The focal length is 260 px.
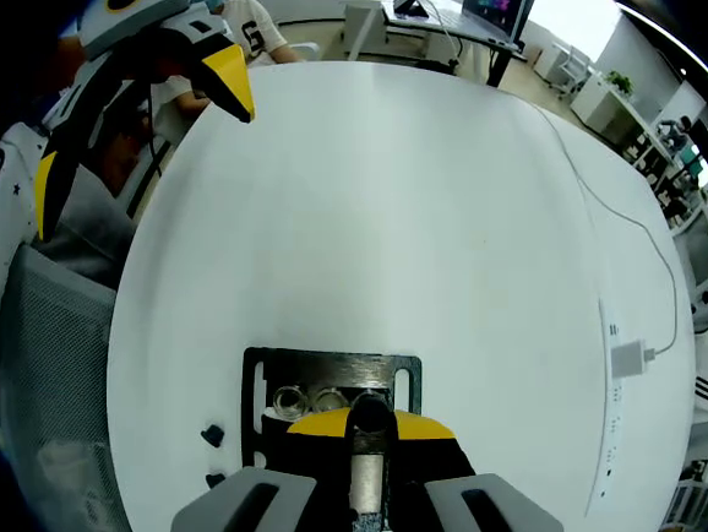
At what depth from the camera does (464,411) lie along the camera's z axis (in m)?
0.174

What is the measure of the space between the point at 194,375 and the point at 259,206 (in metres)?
0.168

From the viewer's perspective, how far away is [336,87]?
33.8 centimetres

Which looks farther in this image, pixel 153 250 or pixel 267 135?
pixel 267 135

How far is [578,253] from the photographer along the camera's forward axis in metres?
0.241

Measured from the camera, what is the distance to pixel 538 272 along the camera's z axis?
0.742 feet

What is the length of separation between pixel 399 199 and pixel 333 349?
0.155 meters

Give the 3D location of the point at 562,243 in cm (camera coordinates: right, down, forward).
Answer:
(25.6, -3.4, 24.5)

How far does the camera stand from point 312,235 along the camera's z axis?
230mm

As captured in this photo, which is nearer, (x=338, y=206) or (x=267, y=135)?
(x=338, y=206)

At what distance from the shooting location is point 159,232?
228 mm

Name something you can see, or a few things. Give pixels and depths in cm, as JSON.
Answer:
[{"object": "vise", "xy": [327, 368], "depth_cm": 14.4}, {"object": "black rubber stopper", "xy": [371, 413], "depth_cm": 11.0}]

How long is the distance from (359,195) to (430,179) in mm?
82

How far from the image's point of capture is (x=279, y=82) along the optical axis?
34.7cm

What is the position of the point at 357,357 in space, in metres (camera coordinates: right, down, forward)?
(0.002, 0.054, 0.149)

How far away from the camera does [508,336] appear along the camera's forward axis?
0.653 feet

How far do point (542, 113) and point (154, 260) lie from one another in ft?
2.326
